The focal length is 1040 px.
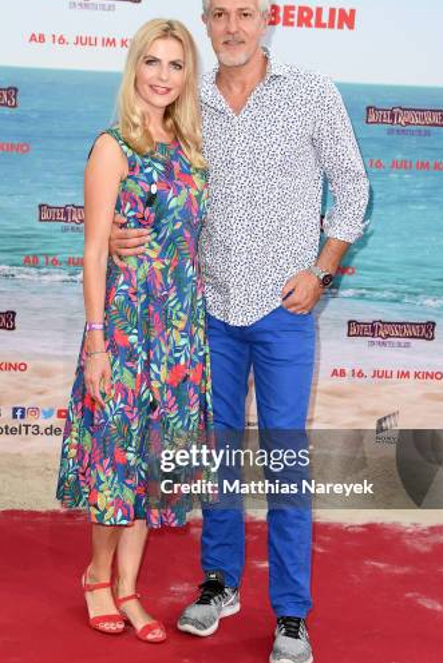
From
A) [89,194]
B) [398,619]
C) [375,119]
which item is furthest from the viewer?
[375,119]

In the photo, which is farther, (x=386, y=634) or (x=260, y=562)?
(x=260, y=562)

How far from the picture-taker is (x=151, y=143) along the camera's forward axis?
2.49 m

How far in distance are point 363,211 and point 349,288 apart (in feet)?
4.67

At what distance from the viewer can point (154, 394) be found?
2599 millimetres

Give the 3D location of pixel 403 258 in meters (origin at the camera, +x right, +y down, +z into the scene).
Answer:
(0.72, -0.29, 4.13)

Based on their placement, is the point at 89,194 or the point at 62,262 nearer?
the point at 89,194

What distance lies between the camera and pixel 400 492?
3.91 meters

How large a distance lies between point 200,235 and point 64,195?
1407 millimetres

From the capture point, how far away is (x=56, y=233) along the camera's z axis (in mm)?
3984

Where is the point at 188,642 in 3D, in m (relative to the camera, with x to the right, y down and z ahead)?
(-0.09, 0.81, 2.70)

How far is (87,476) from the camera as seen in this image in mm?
2647

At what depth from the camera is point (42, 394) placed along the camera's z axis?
399 cm

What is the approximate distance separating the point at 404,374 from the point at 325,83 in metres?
1.72

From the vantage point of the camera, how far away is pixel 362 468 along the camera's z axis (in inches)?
159

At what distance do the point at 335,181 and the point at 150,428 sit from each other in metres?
0.79

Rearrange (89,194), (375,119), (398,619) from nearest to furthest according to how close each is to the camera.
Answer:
(89,194), (398,619), (375,119)

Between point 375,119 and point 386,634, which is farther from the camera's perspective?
point 375,119

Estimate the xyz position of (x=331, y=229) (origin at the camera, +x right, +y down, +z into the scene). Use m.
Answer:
(0.29, -0.27, 2.72)

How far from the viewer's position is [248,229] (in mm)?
2619

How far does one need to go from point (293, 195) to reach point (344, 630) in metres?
1.18

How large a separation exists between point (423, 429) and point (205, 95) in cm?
192

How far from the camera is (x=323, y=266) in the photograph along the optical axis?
8.78ft
